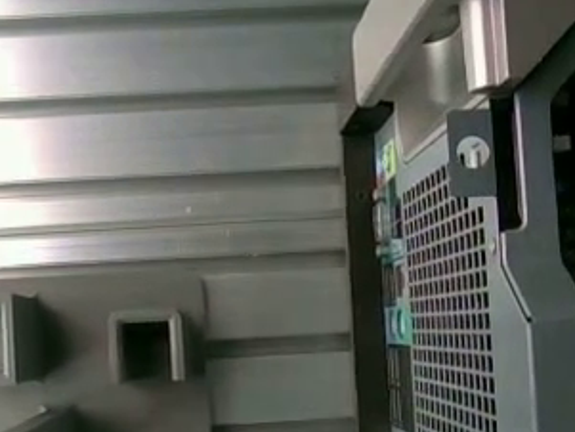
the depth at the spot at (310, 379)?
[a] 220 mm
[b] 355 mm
b
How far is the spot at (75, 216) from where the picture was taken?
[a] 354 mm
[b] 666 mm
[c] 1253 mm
a
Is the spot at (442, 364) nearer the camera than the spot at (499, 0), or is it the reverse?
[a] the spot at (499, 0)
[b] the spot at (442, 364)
a
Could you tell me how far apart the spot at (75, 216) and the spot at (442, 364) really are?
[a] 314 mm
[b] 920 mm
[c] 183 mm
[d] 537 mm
c
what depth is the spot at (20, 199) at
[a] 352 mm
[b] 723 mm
a
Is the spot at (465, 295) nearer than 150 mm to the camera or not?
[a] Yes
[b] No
b
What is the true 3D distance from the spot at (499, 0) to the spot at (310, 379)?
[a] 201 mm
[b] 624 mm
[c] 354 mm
a
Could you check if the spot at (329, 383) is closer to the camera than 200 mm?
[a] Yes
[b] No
b
